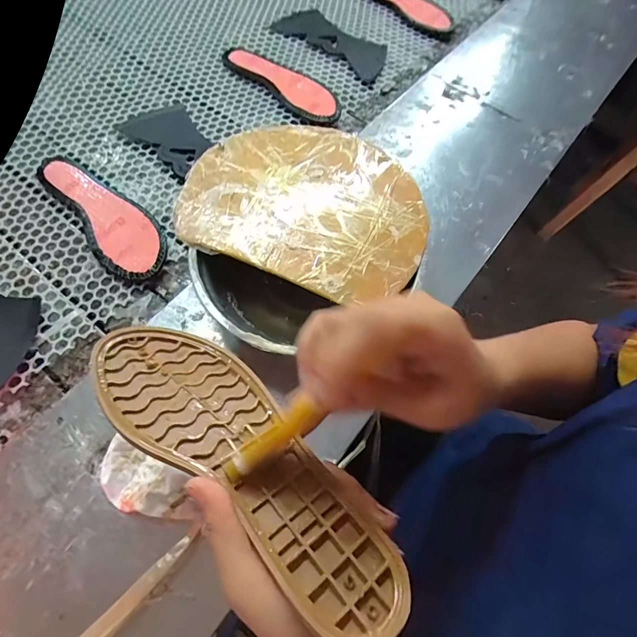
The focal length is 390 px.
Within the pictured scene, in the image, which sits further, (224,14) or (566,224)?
(566,224)

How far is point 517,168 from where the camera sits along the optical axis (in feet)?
1.751

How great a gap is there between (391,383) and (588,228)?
1567 millimetres

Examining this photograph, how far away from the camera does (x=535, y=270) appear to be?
1.464m

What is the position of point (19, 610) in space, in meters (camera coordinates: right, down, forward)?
(-0.224, 0.219, 0.293)

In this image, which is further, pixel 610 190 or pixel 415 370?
pixel 610 190

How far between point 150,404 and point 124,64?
1.947ft

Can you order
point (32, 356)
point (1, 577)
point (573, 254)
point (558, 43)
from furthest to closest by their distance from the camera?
1. point (573, 254)
2. point (558, 43)
3. point (32, 356)
4. point (1, 577)

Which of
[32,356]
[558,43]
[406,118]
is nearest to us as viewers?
[32,356]

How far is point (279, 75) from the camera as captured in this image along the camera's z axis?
585 millimetres

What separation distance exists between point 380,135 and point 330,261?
27.0 centimetres

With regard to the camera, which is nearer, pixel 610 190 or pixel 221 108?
pixel 221 108

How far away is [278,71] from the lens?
1.928 feet

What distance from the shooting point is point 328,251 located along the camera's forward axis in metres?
0.366

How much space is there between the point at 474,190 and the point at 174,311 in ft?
1.281

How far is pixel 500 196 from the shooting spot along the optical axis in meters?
0.514

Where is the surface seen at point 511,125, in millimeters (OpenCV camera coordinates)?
(273, -273, 553)

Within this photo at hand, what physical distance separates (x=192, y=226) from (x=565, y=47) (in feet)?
2.267

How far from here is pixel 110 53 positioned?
60.5 cm

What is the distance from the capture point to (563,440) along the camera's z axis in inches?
10.22

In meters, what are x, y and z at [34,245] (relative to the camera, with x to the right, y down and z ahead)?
(-0.333, -0.086, 0.459)

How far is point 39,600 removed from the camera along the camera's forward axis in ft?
0.974
